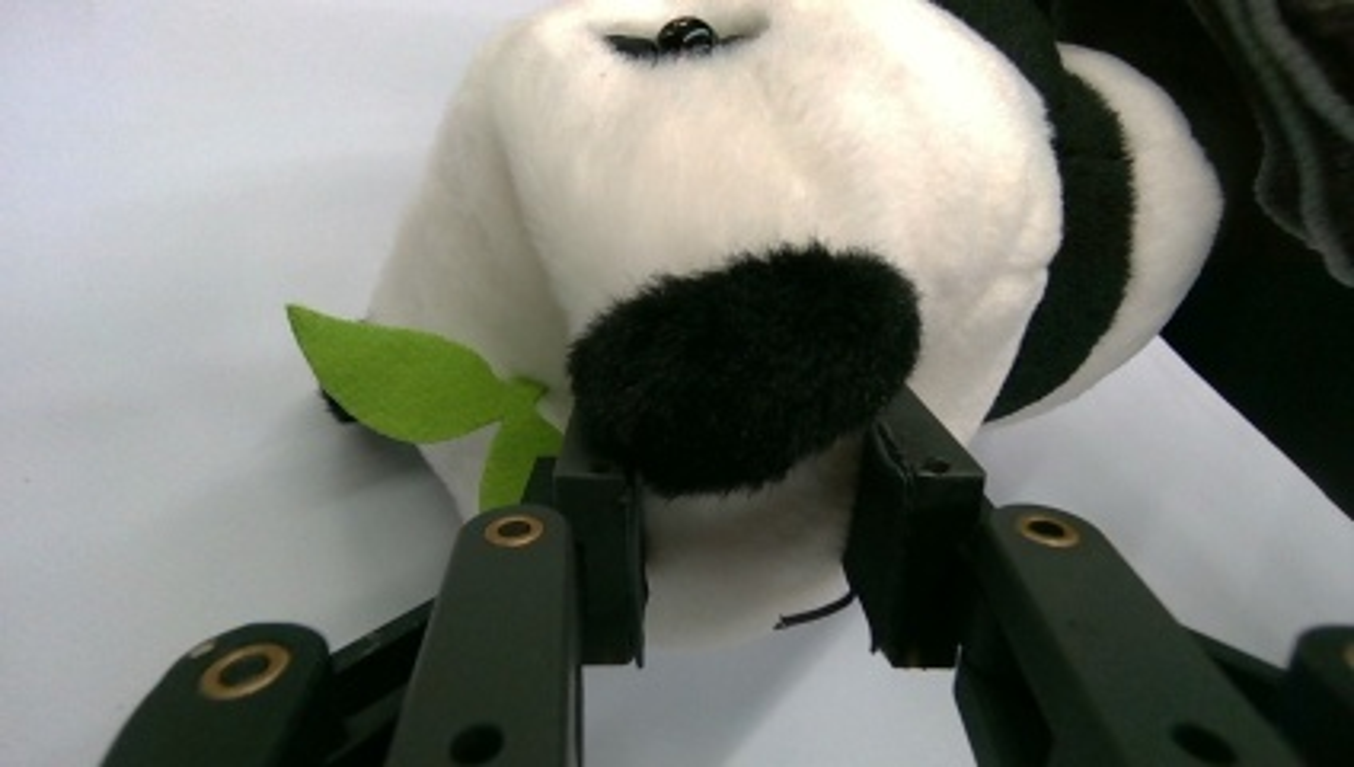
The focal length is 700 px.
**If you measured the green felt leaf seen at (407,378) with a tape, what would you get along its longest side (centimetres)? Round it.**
3

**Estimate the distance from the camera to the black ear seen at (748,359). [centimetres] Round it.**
9

